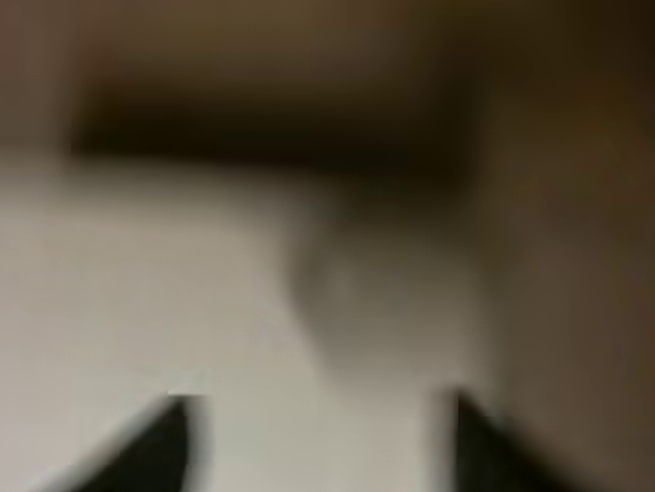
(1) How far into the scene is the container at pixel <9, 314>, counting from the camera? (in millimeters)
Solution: 253 mm.
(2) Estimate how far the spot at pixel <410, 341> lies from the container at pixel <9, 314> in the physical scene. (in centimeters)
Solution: 21.0 cm.
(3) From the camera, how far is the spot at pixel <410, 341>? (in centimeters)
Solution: 23.9 cm.
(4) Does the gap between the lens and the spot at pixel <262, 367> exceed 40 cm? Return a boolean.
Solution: False
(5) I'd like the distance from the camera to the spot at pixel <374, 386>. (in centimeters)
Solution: 24.2 cm.
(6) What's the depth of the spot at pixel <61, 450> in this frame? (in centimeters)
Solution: 25.8 cm.
